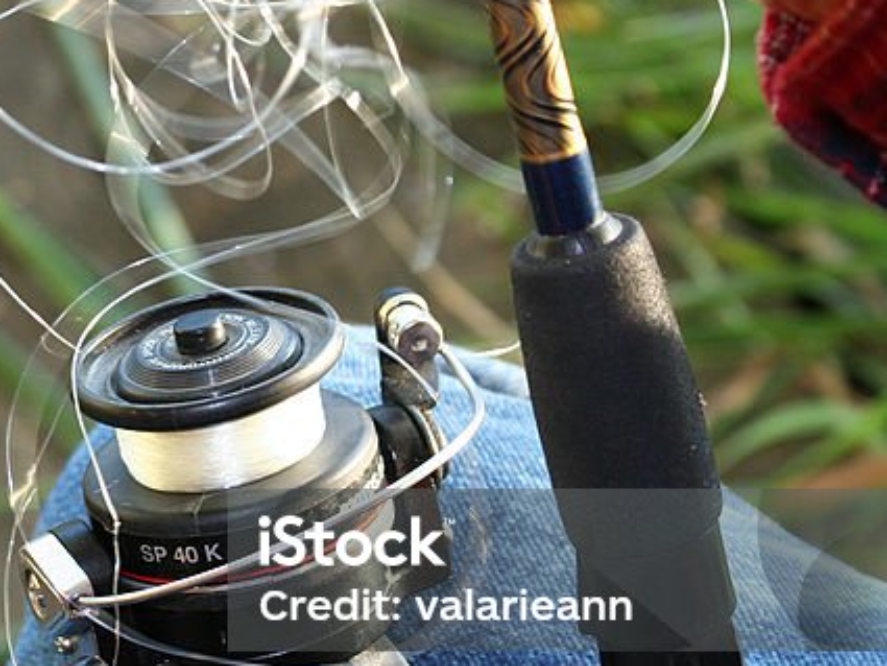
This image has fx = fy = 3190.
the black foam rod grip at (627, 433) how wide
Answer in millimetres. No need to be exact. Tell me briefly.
30mm

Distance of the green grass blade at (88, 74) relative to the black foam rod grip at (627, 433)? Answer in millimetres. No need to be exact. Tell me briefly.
Roughly 494mm.

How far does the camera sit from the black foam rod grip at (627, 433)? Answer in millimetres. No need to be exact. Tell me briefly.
The depth is 607mm.

